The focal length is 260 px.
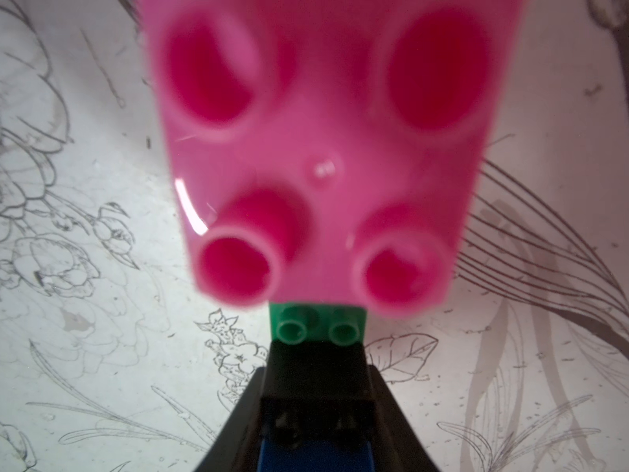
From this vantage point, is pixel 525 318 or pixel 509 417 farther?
pixel 509 417

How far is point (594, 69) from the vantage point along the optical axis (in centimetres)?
7.1

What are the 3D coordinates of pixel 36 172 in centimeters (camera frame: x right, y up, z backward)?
(-9.2, 2.0, -8.8)

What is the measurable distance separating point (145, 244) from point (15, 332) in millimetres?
83

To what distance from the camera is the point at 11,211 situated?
3.69 inches

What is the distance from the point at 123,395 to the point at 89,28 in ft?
0.484

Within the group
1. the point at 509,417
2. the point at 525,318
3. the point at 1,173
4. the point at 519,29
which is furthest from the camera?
the point at 509,417

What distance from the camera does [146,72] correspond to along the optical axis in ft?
0.243

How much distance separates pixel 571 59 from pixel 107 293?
0.563ft

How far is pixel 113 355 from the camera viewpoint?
12.4 centimetres

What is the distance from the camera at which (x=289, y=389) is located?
0.077 m

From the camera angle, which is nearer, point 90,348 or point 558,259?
point 558,259

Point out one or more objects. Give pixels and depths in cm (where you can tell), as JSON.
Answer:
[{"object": "blue brick", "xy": [314, 457]}, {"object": "black brick", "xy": [318, 356], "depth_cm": 8.7}]

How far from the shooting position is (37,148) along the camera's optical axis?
0.084m

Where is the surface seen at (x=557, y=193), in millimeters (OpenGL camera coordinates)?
(80, 13, -86)

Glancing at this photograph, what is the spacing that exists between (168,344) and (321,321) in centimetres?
7.7

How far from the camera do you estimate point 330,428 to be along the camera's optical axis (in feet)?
0.249

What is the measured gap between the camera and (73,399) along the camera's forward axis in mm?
139
